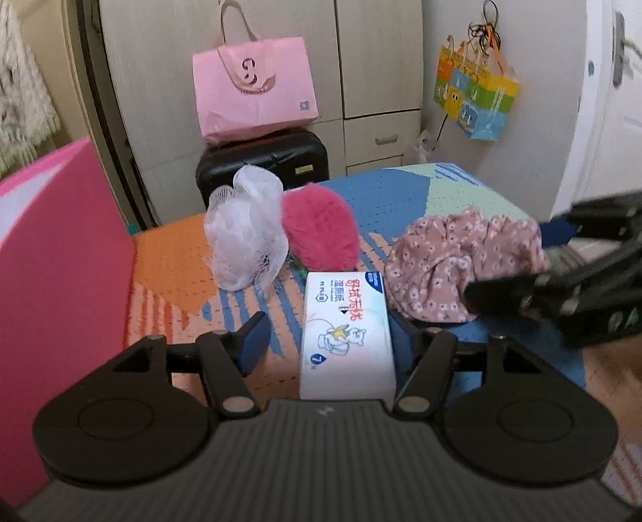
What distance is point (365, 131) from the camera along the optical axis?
1.005m

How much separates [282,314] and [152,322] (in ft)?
0.290

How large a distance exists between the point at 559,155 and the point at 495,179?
265mm

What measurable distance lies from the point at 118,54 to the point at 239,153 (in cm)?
48.5

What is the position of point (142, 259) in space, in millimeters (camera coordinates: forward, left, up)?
(218, 152, -10)

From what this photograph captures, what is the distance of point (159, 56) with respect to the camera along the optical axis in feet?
1.993

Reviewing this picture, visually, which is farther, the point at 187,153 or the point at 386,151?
the point at 386,151

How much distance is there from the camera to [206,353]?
8.2cm

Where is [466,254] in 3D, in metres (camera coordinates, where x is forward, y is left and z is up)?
(0.150, -0.078, -0.004)

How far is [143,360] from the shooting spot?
7.5 centimetres

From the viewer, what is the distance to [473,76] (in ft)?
2.008

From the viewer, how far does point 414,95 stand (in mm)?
982

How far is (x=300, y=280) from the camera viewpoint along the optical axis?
0.628 feet

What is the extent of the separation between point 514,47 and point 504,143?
0.284 metres

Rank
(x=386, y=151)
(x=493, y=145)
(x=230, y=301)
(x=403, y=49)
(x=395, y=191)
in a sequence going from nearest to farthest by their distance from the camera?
(x=230, y=301) < (x=395, y=191) < (x=493, y=145) < (x=403, y=49) < (x=386, y=151)

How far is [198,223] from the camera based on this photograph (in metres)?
0.252

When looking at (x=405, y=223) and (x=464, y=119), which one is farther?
(x=464, y=119)

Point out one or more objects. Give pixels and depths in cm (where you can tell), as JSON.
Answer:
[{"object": "table", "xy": [361, 193], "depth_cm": 27.2}, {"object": "pink box", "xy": [60, 281]}, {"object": "pink tote bag", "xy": [254, 88], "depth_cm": 67.5}, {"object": "white mesh bath puff", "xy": [244, 233]}, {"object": "fluffy magenta ball", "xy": [318, 229], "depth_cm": 16.7}, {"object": "black suitcase", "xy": [261, 164]}]
